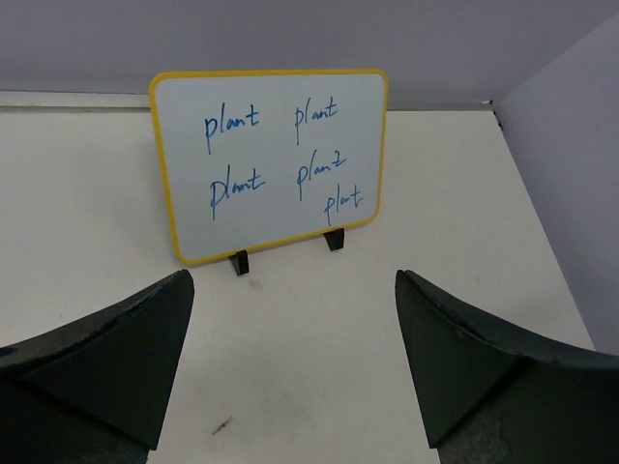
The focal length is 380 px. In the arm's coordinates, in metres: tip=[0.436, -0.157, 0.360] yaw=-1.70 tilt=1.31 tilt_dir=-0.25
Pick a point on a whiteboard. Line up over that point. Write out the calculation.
Whiteboard: at (272, 154)
Where the gripper would land: (187, 354)
Error right in the picture: about 0.055 m
Error up in the picture: about 0.223 m
Picture right, in the arm's axes = (cos(yaw), sin(yaw)) = (cos(-1.70), sin(-1.70)) = (-0.129, -0.992)
Picture up, in the arm's axes = (-sin(yaw), cos(yaw)) = (0.992, -0.129)
Move = error right * picture right + error up * picture up = 0.055 * (-0.129, -0.992) + 0.223 * (0.992, -0.129) = (0.214, -0.083) m
New position = tip + move = (0.436, -0.157) + (0.214, -0.083) = (0.650, -0.240) m
Length of the move = sqrt(0.214^2 + (-0.083)^2) = 0.230 m
Lined up to begin with (within 0.02 m)? 0.230 >= 0.02, so no
